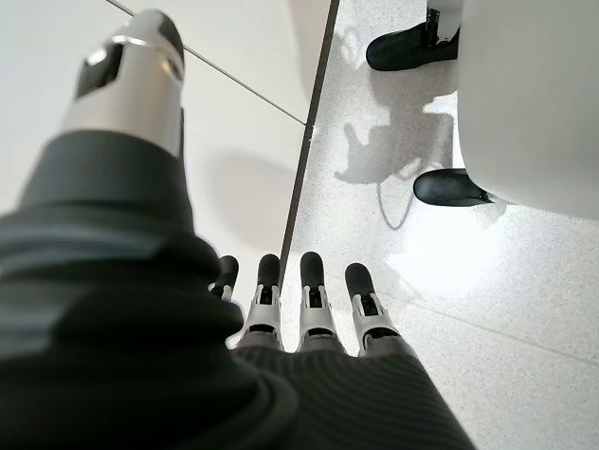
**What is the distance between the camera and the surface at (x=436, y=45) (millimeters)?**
514 mm.

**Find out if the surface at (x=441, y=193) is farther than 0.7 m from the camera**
No.

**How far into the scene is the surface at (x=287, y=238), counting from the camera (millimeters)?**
666 mm.

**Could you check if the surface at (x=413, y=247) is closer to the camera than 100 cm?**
Yes.

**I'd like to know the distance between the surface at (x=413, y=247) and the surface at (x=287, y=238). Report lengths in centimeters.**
25.5 cm.

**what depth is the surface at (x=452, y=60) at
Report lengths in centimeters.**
56.2 cm.

